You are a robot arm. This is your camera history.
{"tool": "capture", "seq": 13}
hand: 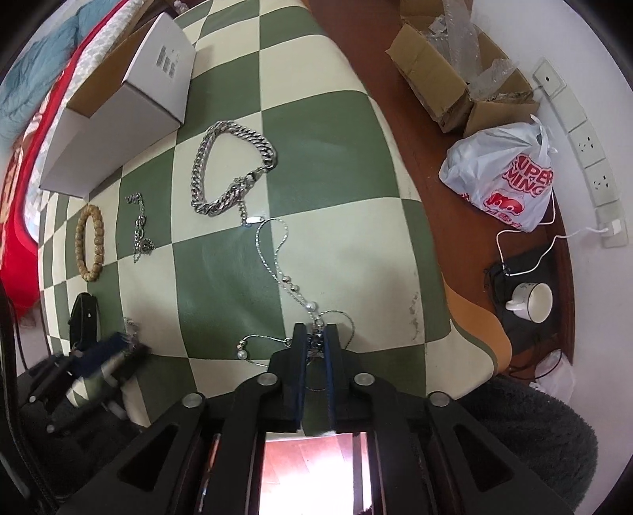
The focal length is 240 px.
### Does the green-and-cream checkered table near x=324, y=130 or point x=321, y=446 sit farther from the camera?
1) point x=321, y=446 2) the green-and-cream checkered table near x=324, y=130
1

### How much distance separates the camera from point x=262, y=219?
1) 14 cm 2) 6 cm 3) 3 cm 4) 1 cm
1

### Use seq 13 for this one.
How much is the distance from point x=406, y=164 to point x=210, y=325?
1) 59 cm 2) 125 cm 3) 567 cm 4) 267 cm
1

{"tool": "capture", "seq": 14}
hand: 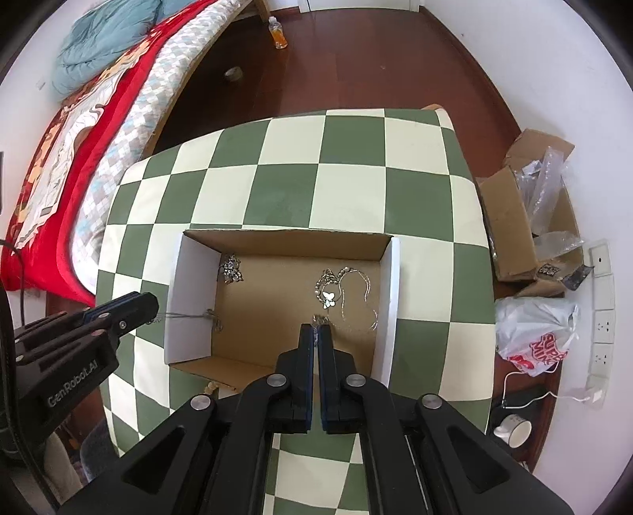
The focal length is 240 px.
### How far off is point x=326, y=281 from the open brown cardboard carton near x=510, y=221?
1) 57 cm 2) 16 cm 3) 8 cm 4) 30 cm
1

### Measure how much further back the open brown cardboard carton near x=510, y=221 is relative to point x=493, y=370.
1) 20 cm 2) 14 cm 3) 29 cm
3

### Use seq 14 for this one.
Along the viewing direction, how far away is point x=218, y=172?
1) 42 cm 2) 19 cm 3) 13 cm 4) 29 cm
4

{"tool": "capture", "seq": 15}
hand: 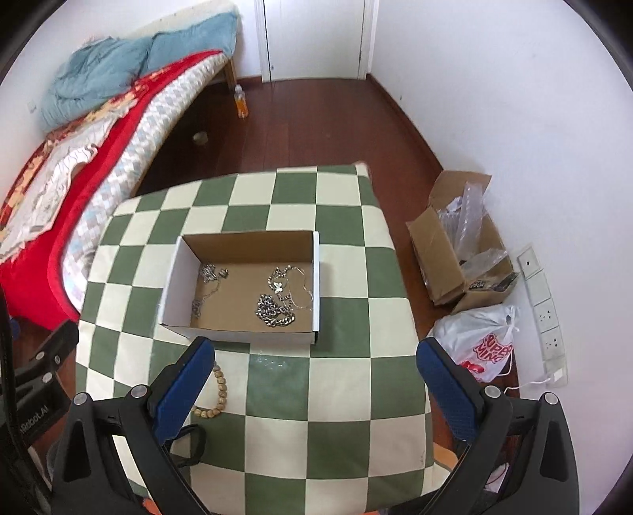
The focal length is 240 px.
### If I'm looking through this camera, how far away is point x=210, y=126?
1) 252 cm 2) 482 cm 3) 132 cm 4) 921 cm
3

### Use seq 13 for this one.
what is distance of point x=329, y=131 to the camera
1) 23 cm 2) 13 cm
2

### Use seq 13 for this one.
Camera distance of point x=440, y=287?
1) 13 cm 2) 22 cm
1

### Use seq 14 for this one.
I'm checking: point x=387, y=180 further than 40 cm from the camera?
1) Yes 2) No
2

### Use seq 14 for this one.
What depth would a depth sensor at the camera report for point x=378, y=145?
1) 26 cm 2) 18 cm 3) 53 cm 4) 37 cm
1

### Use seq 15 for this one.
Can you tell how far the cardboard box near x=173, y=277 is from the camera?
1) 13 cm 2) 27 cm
2

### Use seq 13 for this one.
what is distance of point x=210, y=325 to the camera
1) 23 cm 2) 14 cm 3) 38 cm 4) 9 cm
2

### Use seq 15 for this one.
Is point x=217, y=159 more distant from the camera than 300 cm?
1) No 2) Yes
1

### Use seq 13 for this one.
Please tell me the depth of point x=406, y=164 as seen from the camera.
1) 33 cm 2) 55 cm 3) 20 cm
2

